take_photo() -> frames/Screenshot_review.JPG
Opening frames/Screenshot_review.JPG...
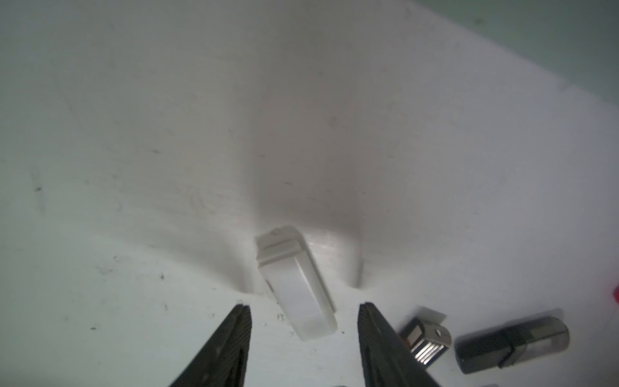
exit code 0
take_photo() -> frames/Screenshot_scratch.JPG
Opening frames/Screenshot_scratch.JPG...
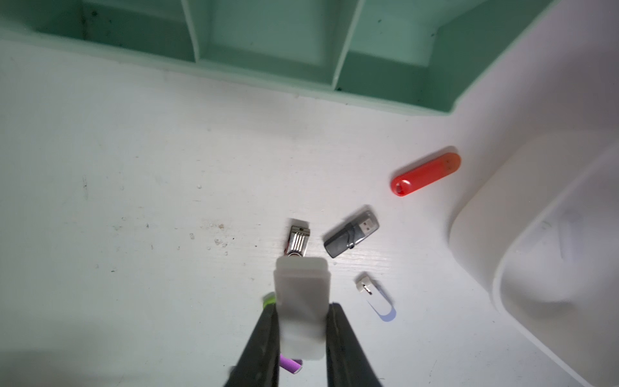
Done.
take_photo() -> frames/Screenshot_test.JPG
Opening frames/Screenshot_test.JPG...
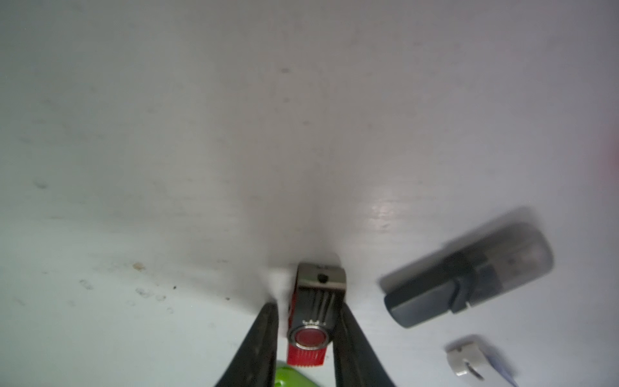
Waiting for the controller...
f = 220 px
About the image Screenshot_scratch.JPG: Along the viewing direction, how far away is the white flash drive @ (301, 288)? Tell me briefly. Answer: That's 83 mm.
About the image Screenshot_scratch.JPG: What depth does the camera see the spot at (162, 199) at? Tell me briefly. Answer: It's roughly 183 mm from the lens.
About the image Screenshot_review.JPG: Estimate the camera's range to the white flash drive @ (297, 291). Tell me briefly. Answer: 99 mm.
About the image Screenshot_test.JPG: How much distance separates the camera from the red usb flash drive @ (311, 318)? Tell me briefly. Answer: Roughly 81 mm.
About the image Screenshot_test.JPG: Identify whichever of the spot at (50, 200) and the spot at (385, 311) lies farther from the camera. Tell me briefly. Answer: The spot at (385, 311), it's more distant.
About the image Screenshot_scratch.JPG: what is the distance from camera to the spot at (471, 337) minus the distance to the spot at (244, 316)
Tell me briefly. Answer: 43 mm.
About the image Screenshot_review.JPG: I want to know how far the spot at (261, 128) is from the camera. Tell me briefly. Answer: It's 70 mm away.
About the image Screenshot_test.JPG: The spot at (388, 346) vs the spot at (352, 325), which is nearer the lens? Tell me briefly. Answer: The spot at (352, 325) sits closer.
